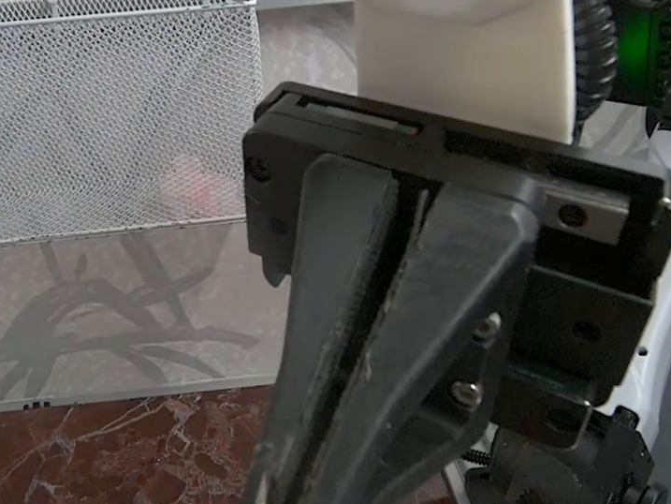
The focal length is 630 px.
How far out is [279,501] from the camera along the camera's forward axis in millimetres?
112

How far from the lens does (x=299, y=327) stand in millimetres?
129

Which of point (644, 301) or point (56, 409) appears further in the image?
point (56, 409)

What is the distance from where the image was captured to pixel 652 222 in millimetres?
142

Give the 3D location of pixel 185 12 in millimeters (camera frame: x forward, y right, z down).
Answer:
(520, -132, -195)

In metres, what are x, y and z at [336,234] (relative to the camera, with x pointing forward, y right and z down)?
(0.138, -0.001, -0.004)

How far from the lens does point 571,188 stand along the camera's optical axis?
5.88 inches

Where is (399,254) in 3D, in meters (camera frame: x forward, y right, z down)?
(0.147, 0.013, 0.000)

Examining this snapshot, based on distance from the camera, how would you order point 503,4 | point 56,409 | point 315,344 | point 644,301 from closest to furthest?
point 503,4 → point 315,344 → point 644,301 → point 56,409

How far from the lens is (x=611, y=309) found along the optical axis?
15.2cm

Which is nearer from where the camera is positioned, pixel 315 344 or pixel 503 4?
pixel 503 4

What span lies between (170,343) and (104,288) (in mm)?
99

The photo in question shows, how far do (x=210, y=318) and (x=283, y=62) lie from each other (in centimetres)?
28.4

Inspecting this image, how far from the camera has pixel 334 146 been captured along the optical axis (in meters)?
0.150

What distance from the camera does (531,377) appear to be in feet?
0.543

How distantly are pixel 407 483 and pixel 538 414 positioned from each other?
0.043 meters

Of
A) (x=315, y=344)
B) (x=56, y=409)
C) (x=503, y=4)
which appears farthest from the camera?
(x=56, y=409)

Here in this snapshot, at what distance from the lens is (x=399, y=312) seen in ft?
0.412

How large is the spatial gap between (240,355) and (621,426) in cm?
45.1

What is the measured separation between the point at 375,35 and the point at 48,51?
48.0 centimetres

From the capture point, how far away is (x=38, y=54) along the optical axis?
1.731ft

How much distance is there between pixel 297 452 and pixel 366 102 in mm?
86
